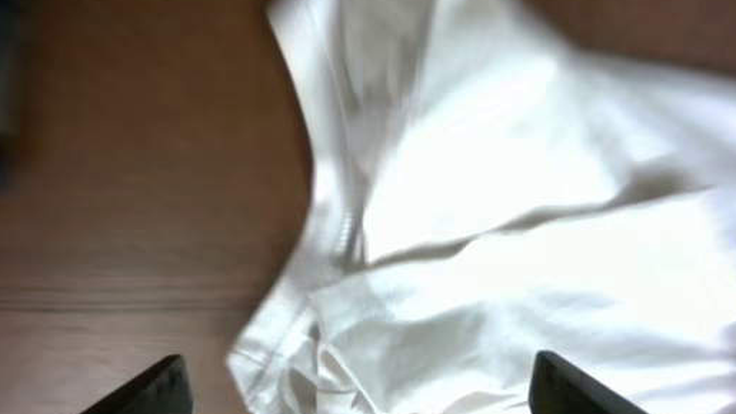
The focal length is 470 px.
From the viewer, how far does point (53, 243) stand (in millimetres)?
213

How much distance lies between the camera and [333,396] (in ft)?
0.75

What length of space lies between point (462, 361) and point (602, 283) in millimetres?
75

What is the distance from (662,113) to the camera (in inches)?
7.69

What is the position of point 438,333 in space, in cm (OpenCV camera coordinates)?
(3.3, 6.1, 22.2)

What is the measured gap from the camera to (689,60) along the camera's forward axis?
191 mm

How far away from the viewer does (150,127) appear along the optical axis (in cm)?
19.9

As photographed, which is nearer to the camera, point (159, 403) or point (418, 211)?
point (159, 403)

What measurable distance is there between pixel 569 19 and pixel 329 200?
0.12 meters

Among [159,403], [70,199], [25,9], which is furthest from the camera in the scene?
[70,199]

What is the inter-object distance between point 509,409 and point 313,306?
0.11 m

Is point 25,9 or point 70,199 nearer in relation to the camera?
point 25,9

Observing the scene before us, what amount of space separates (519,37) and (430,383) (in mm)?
164

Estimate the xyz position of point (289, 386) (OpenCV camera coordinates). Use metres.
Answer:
(-0.040, 0.091, 0.234)

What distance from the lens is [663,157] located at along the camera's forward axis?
0.20 m

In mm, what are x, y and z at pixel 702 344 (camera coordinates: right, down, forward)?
(163, 67, 223)

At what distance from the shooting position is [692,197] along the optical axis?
0.20 meters

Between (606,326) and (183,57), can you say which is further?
(606,326)

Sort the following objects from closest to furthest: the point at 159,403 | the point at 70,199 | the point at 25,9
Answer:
1. the point at 159,403
2. the point at 25,9
3. the point at 70,199

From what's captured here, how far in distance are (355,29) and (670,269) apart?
0.18 m

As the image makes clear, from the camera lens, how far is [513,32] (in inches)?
7.39

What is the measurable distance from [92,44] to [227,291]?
12.1 cm

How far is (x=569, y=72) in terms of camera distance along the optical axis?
0.19 metres
